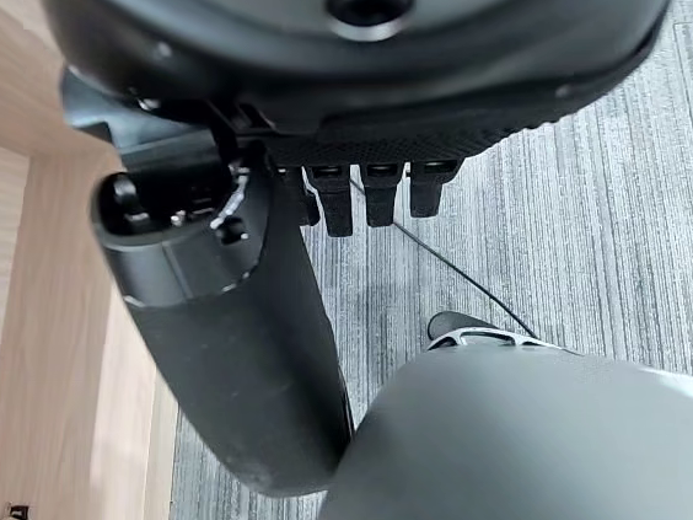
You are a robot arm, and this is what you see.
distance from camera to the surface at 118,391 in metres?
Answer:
0.570
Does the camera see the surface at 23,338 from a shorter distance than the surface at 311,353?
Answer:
Nope.
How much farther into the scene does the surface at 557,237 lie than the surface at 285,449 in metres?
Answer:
0.464
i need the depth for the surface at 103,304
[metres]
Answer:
0.591
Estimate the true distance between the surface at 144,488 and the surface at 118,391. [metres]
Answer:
0.146
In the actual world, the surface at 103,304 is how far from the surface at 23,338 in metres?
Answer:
0.168
